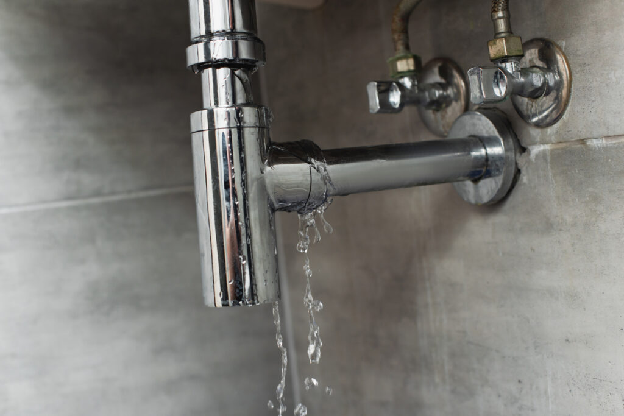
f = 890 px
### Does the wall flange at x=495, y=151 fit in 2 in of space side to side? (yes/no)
No

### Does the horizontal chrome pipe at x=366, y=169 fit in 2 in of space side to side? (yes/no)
Yes

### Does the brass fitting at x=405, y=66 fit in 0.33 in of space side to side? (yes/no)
No

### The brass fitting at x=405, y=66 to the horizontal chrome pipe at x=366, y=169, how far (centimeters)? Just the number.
15.2

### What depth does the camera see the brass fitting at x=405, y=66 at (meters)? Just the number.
0.763

